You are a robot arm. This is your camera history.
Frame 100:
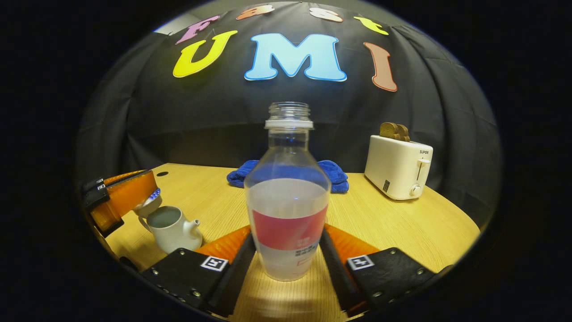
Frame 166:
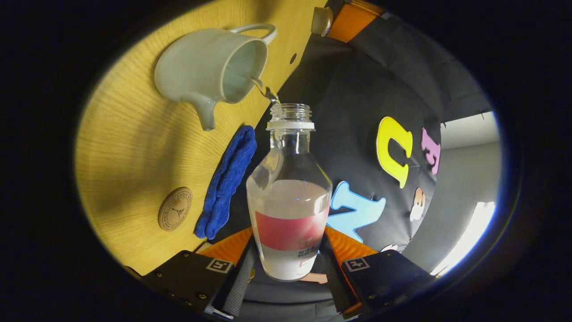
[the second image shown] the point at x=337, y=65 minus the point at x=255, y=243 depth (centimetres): 36.4
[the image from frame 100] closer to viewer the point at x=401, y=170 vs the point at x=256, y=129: point at x=401, y=170
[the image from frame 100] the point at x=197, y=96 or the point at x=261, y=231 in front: point at x=261, y=231
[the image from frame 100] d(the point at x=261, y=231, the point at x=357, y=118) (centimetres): 48.3
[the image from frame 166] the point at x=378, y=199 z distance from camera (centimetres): 48.5
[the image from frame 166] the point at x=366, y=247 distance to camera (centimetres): 7.8
